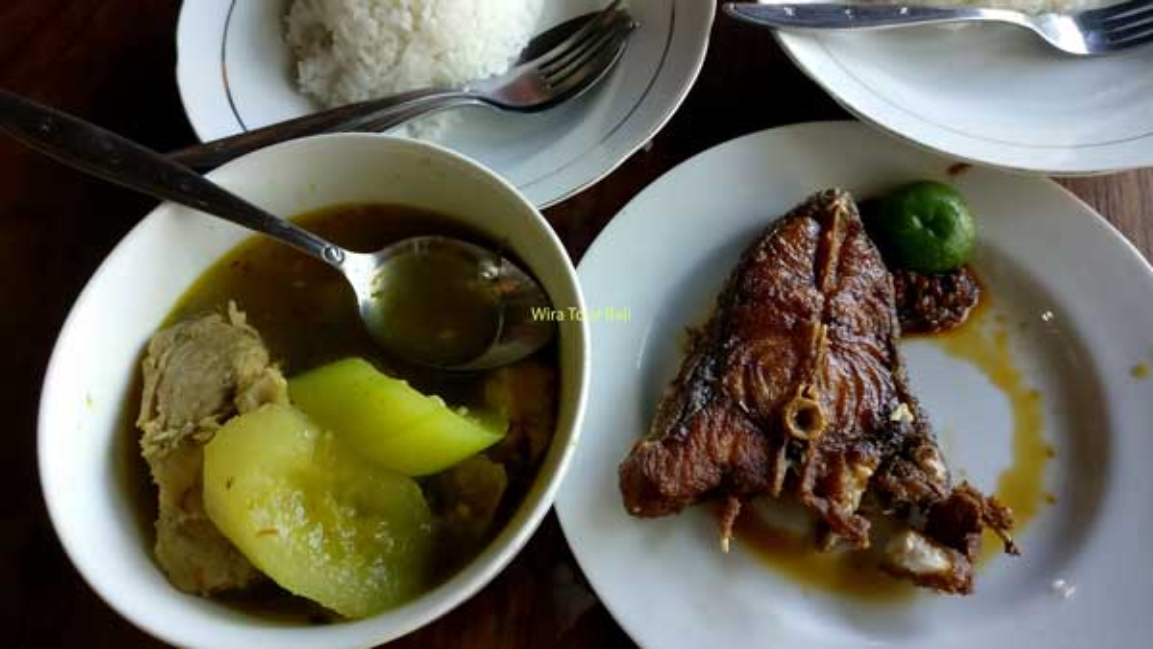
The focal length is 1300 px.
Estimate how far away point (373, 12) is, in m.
0.50
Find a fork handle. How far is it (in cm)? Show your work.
Location: (321, 123)
Edge pixels: (171, 158), (467, 93)
Apparent span = sqrt((467 - 171)^2 + (158 - 93)^2) = 303 px
Real span ≈ 10.8 cm
Depth = focal length * real span / apparent span = 1300 * 10.8 / 303 = 46.3 cm
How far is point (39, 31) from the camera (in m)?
0.52
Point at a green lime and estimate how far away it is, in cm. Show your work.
Location: (925, 227)
Edge pixels: (877, 212), (973, 244)
Apparent span = sqrt((973 - 877)^2 + (244 - 212)^2) = 101 px
Real span ≈ 3.7 cm
Depth = focal length * real span / apparent span = 1300 * 3.7 / 101 = 47.6 cm
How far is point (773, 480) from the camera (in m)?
0.42
